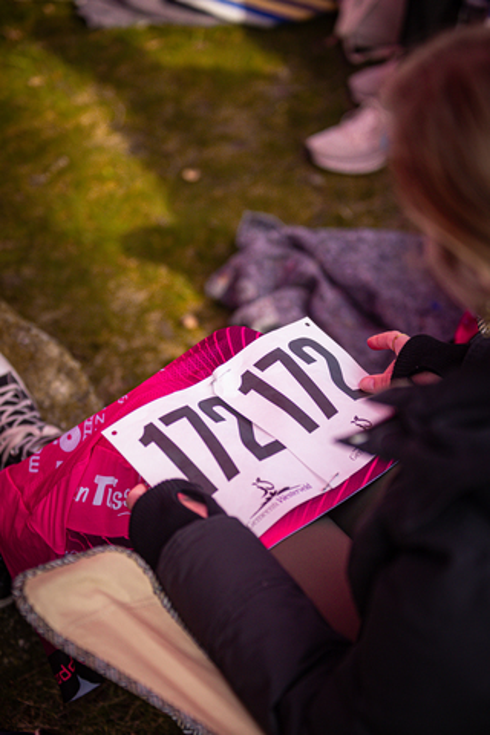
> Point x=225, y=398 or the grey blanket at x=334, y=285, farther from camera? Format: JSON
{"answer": "grey blanket at x=334, y=285"}
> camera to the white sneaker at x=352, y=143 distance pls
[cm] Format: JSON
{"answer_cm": 156.0}
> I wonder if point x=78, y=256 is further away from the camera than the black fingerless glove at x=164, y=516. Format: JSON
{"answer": true}
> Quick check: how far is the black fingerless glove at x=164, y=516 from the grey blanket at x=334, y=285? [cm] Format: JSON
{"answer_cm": 69.6}
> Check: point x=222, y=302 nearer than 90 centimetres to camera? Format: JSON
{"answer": false}
